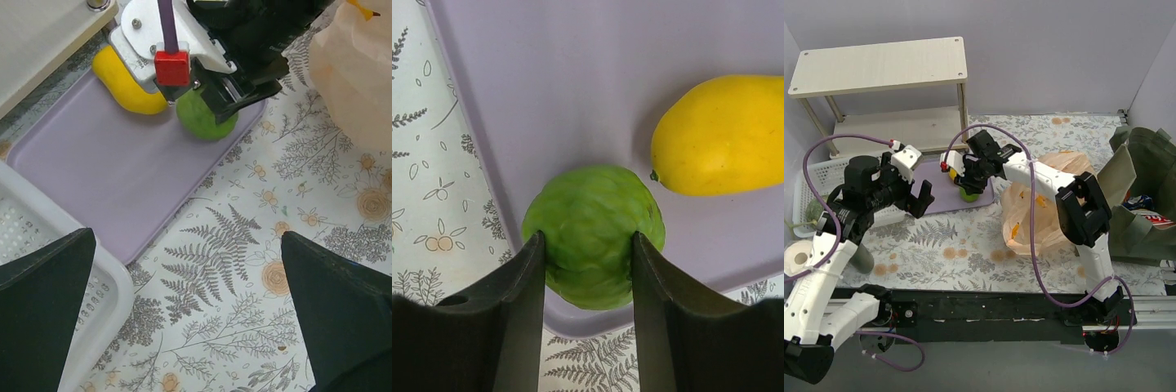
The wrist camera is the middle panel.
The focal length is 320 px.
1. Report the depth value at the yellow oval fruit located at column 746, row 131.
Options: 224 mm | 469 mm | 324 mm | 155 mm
155 mm
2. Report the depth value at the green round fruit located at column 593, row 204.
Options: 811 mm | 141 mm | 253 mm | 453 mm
141 mm
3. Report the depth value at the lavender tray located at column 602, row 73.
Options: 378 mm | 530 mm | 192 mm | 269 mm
192 mm
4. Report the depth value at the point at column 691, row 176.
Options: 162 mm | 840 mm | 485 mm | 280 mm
162 mm
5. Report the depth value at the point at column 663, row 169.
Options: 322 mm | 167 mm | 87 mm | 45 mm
167 mm
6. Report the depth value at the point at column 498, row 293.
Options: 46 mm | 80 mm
80 mm
